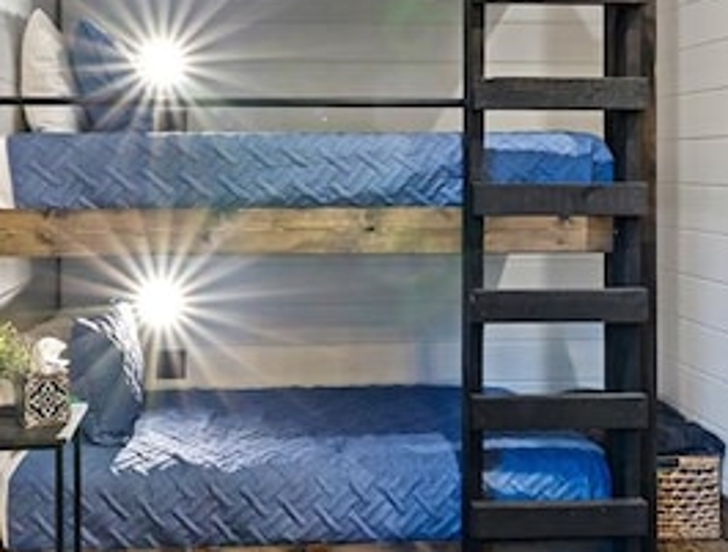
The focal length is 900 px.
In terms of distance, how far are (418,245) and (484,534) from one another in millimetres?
902

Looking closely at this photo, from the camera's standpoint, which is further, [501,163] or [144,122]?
[144,122]

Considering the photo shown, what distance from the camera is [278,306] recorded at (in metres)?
3.96

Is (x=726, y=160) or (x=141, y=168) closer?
(x=141, y=168)

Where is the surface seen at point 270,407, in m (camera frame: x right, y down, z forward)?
(-0.37, 0.49, 3.52)

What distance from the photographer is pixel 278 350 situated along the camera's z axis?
3.99m

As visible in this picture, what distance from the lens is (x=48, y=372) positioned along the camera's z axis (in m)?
2.41

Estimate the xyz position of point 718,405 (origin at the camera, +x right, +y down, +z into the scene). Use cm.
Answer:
(128, 45, 346)

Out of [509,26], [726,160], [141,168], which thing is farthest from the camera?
[509,26]

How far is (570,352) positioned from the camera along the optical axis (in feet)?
13.5

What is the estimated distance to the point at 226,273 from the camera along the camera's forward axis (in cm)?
389

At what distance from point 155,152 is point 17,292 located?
0.92 m

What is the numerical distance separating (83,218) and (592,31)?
2.40 metres

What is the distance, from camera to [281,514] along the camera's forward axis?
9.61 feet

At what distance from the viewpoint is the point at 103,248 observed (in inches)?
108

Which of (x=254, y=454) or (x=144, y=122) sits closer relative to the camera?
(x=254, y=454)

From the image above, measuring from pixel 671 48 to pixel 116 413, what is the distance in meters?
2.53

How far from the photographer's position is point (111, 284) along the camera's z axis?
12.6ft

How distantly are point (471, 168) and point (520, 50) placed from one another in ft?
4.34

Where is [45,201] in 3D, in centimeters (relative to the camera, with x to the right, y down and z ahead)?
(-99, -23, 274)

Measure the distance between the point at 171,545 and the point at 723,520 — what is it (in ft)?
6.42

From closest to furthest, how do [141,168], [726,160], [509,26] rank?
1. [141,168]
2. [726,160]
3. [509,26]

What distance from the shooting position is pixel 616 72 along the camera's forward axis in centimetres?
300
